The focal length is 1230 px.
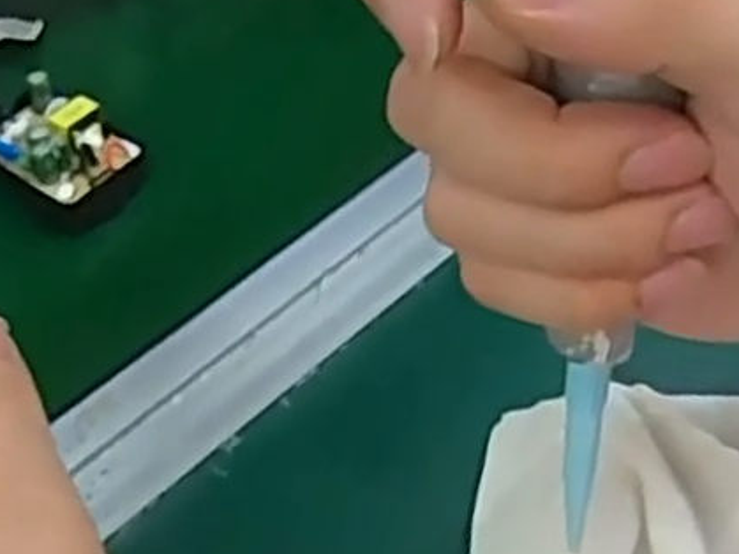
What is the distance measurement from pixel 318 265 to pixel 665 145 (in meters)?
0.22

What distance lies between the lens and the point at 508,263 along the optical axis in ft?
0.74

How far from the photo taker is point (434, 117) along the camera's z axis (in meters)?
0.22

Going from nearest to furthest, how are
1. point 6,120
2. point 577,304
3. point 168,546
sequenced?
point 577,304 → point 168,546 → point 6,120

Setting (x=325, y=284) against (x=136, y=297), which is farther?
(x=136, y=297)

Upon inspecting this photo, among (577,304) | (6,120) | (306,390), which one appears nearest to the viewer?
(577,304)

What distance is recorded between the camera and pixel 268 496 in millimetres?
383

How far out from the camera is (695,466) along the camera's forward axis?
13.87 inches

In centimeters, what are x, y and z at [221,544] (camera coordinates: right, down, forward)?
(-4.5, 8.0, 37.0)

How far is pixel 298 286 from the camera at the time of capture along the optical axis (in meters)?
0.42

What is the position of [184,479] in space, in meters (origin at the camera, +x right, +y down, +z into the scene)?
(-0.055, 0.061, 0.368)

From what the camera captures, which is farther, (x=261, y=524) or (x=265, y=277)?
(x=265, y=277)

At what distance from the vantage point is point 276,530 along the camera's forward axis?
1.253 feet

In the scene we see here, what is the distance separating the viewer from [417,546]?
1.318 ft

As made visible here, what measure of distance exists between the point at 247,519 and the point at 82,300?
12.5cm

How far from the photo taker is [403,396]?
16.13 inches

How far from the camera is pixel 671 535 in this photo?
338 mm

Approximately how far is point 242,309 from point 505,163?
213 mm

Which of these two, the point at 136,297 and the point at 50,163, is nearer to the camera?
the point at 50,163

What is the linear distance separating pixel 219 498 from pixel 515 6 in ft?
0.75

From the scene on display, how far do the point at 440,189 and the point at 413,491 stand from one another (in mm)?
201

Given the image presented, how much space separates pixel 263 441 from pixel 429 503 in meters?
0.06

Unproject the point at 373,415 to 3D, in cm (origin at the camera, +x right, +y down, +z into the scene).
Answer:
(0.1, 4.5, 40.5)
